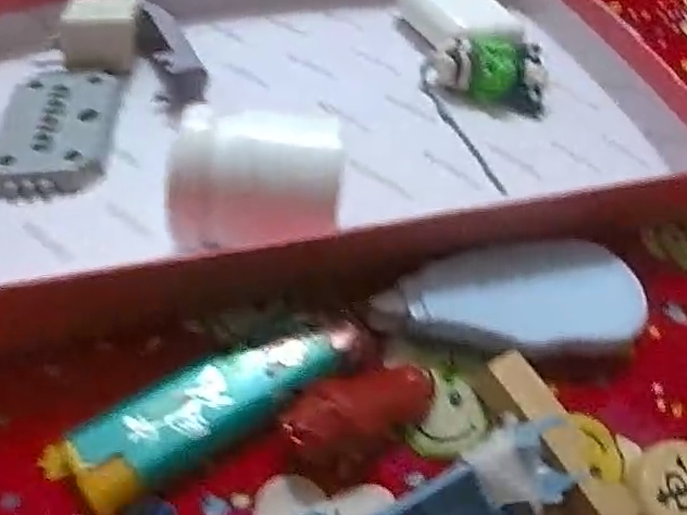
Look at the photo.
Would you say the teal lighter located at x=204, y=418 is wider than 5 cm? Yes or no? No
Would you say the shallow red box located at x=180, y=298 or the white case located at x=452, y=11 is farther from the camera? I'd go with the white case.
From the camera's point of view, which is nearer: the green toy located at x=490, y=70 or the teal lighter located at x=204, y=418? It's the teal lighter.
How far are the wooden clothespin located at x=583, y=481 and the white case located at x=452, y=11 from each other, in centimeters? approx 19.8 cm
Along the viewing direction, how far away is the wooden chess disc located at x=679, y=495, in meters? Roughly 0.149 m.
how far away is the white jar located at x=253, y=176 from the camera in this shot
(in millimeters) Somewhere near 157 mm.
